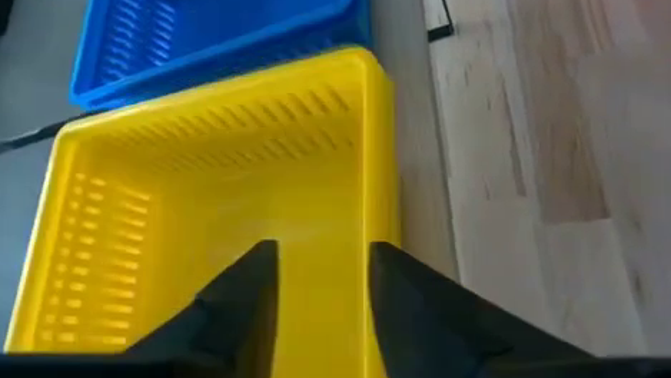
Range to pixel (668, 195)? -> 29.3 cm
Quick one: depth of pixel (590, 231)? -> 30.4 cm
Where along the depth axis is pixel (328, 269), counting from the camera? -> 20.0 cm
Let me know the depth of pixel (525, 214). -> 32.2 cm
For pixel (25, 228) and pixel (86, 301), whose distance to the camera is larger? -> Pixel (25, 228)
